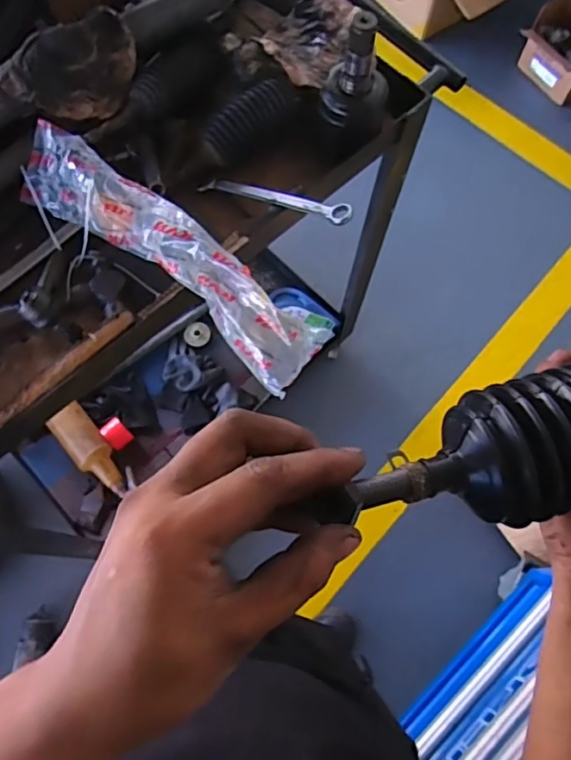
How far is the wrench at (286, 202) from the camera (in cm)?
70.0
